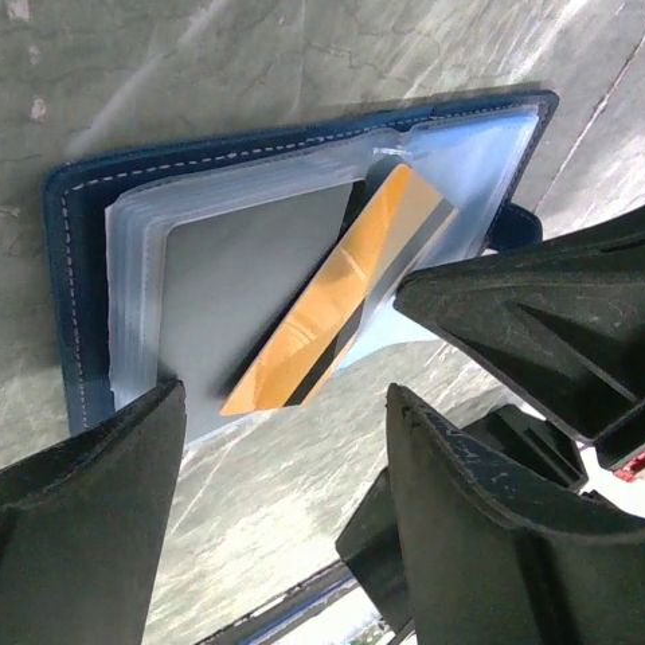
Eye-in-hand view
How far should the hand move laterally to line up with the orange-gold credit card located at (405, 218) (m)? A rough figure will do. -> Around 0.03 meters right.
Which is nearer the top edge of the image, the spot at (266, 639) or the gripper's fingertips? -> The gripper's fingertips are nearer the top of the image than the spot at (266, 639).
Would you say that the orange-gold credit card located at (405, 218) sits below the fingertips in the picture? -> No.
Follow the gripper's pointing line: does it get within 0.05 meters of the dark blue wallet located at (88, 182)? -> no
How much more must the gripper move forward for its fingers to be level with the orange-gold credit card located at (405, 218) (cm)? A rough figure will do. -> I'd say 5 centimeters.
